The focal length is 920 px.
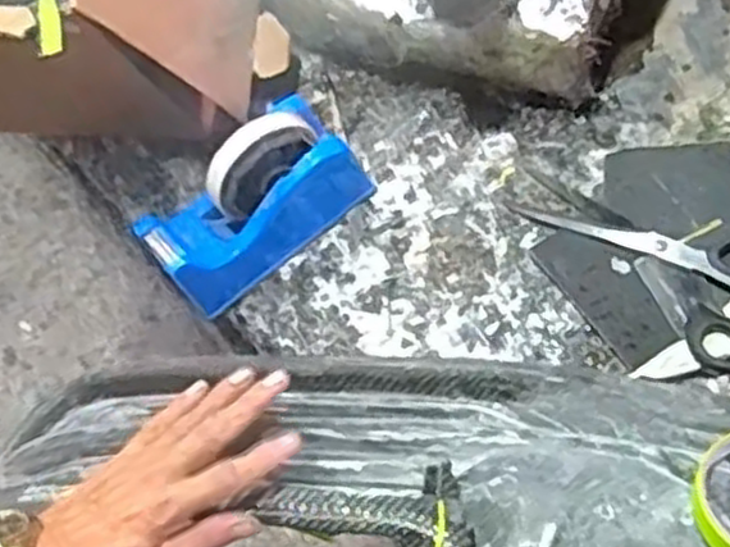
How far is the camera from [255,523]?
531 mm

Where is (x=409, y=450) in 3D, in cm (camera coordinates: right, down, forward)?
(2.6, 10.2, 52.6)

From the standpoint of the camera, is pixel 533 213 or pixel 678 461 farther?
pixel 533 213

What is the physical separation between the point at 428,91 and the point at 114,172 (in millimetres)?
260

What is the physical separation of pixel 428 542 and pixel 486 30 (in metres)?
0.351

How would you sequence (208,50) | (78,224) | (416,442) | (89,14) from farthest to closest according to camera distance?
(78,224)
(208,50)
(89,14)
(416,442)

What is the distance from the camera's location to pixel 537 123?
724mm

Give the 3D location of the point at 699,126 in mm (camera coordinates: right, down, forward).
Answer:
(258, -114, 689)

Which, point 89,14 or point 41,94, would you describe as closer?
point 89,14

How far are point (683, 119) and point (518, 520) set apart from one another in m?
0.380

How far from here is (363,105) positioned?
0.758m

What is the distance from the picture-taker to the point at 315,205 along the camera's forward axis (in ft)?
2.373

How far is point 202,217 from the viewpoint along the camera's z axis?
0.690 meters

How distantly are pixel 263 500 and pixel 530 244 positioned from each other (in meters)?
0.284

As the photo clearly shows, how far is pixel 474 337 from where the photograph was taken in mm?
668

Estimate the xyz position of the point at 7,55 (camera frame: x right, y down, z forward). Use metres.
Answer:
(-0.231, -0.141, 0.647)

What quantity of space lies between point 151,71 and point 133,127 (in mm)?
93

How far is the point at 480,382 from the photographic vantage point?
0.573 meters

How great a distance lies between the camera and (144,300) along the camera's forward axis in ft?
5.196

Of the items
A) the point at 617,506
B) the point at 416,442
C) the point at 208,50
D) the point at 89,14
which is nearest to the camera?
the point at 617,506

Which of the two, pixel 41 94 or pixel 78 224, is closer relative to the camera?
pixel 41 94

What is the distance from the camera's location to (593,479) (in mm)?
480

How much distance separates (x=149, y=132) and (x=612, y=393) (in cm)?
43.4
